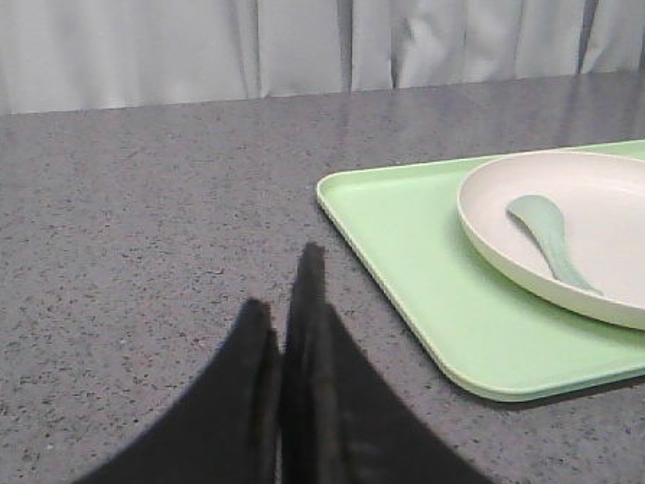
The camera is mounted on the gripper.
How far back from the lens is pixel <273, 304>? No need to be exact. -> about 44 cm
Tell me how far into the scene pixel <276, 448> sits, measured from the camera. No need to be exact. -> about 10 cm
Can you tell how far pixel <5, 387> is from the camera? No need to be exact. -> about 37 cm
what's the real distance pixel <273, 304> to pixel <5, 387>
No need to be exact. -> about 16 cm
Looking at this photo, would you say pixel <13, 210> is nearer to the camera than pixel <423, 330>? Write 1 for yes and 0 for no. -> 0
